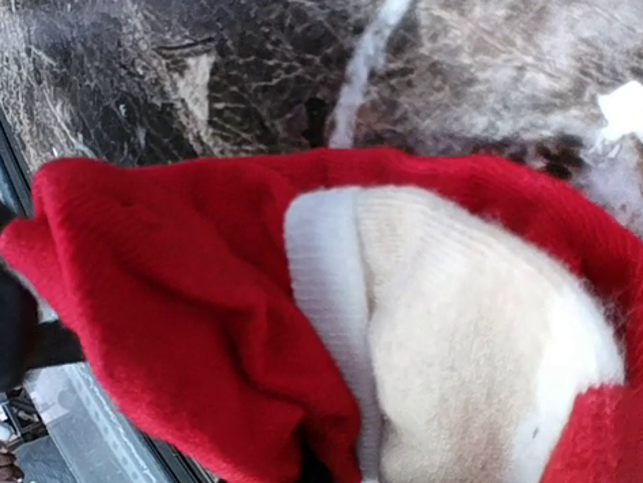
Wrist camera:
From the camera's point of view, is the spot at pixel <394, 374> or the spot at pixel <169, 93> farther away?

spot at pixel <169, 93>

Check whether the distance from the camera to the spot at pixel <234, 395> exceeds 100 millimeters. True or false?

false

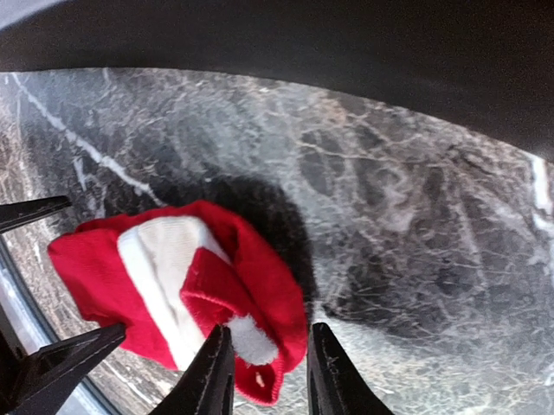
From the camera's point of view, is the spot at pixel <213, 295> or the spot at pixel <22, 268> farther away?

spot at pixel <22, 268>

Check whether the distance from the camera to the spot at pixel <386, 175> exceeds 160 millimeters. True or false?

false

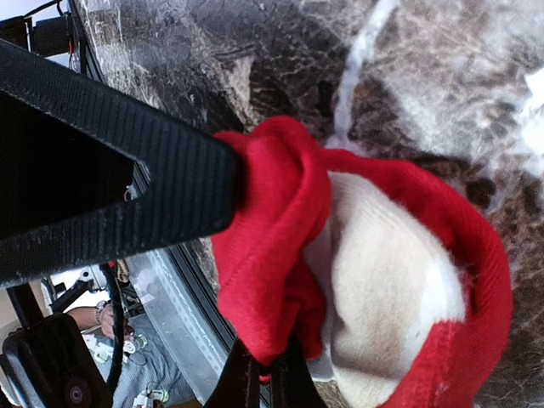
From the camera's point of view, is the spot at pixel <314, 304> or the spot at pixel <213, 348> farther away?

spot at pixel <213, 348>

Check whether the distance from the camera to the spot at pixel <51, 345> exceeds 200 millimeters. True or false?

false

